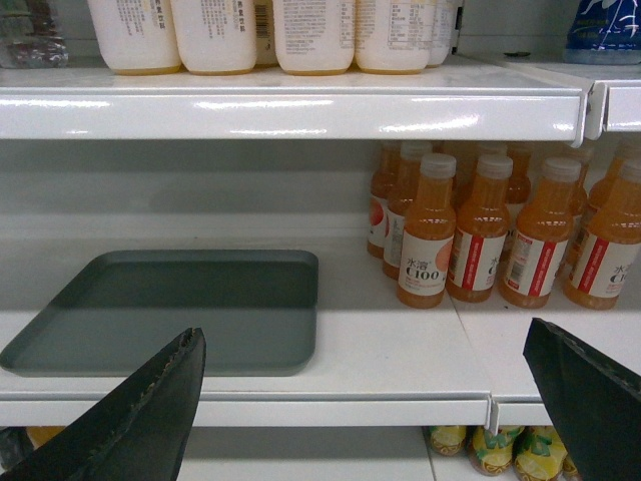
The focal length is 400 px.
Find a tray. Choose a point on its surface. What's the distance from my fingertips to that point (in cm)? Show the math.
Where the fingertips would meet: pixel (363, 337), depth ≈ 10.1 cm
Tray: pixel (81, 325), depth ≈ 49.8 cm
Ahead = object depth − fingertip depth = 49.8 − 10.1 = 39.7 cm
Right of the fingertips ≈ -31.7 cm
Down from the fingertips ≈ 7.6 cm
Distance = √(ahead² + right² + down²) = √(39.7² + (-31.7)² + 7.6²) = 51.4 cm
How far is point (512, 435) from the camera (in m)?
0.571
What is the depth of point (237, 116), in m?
0.268
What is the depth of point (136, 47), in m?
0.316
